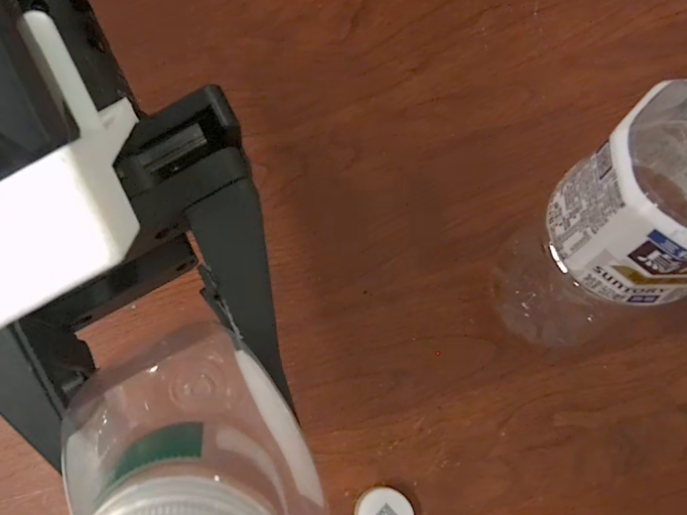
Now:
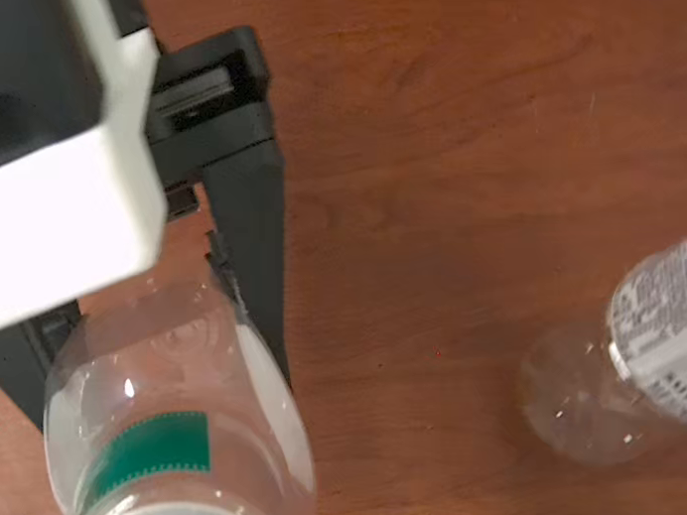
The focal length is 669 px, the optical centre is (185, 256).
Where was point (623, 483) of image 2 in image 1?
[592, 359]
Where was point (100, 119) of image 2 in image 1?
moved
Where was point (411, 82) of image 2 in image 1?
[363, 21]
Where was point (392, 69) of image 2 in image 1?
[344, 11]
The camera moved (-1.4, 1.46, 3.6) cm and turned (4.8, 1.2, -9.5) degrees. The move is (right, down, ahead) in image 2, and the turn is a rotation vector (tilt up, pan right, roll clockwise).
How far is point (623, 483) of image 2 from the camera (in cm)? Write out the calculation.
In image 1: (592, 359)
Lens distortion: small, but non-square pixels can throw off triangulation
Depth by eye ≈ 33.0 cm
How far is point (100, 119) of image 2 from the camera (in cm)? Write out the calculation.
In image 1: it moved, so can't triangulate
Depth by eye ≈ 8.6 cm
